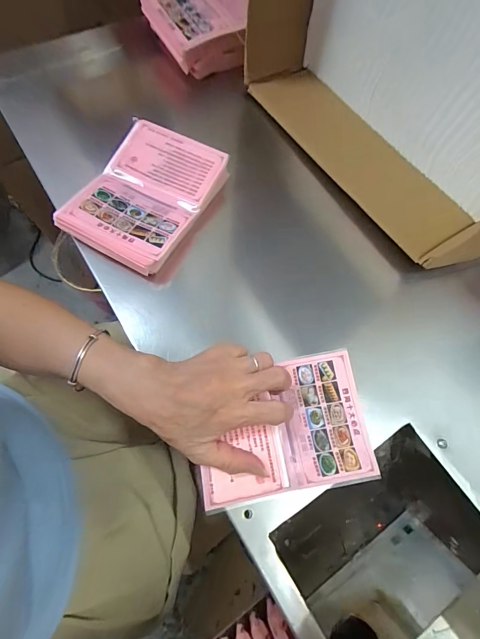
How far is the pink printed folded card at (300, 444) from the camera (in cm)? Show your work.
Edges: (199, 467), (367, 433)
Actual span ≈ 16.5 cm
Apparent span = sqrt((367 - 199)^2 + (467 - 433)^2) = 171 px
Focal length ≈ 330 px
Depth = focal length * actual span / apparent span = 330 * 16.5 / 171 = 31.8 cm
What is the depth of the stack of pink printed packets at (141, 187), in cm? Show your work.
Edges: (188, 137), (99, 252)
Actual span ≈ 16.8 cm
Apparent span = sqrt((188 - 99)^2 + (252 - 137)^2) = 145 px
Depth = focal length * actual span / apparent span = 330 * 16.8 / 145 = 38.2 cm
